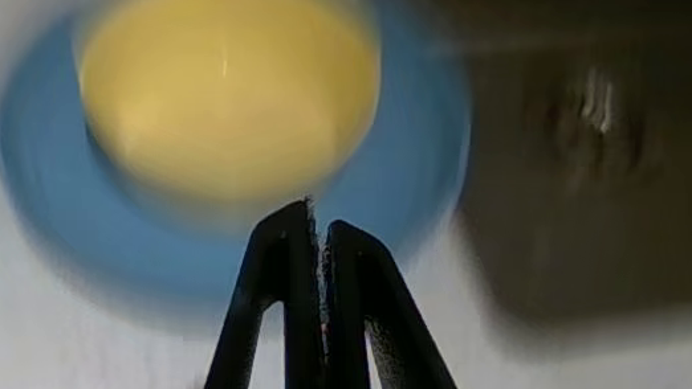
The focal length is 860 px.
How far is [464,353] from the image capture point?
0.329 meters

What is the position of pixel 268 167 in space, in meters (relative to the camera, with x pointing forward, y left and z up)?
(0.349, 0.032, 0.011)

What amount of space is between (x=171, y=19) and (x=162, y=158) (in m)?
0.067

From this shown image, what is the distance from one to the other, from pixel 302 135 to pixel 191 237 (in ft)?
0.227

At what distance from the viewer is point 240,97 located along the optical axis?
371 millimetres

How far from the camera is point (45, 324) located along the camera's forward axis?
301 mm

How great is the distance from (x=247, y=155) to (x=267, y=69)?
4.5cm

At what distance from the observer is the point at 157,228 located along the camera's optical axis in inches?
12.67

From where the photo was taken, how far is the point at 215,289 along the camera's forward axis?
0.311m

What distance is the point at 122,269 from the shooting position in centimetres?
30.4

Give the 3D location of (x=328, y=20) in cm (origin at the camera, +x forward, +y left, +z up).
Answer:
(36.6, 0.9, 7.1)

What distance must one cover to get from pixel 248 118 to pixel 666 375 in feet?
0.633

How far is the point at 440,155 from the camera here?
359 millimetres

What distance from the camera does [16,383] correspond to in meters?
0.286
